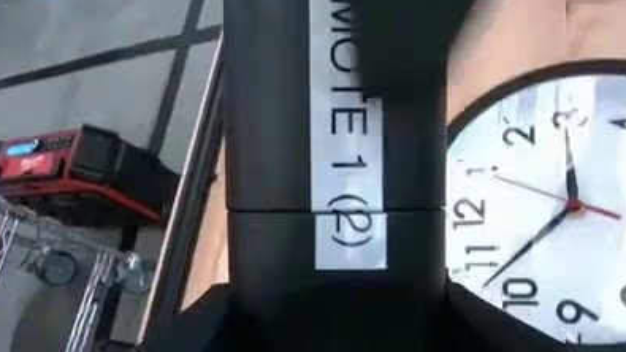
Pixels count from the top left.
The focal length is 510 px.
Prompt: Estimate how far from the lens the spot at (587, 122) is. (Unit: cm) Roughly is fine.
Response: It's 36 cm away.

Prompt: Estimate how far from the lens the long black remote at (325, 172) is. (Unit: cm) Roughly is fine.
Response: It's 9 cm away.

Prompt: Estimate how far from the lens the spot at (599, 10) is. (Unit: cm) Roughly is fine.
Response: It's 44 cm away.

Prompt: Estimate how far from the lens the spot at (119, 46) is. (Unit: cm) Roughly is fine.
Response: It's 215 cm away.

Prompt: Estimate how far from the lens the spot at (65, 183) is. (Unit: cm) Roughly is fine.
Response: It's 132 cm away.

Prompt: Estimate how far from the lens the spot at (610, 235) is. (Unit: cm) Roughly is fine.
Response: It's 33 cm away.

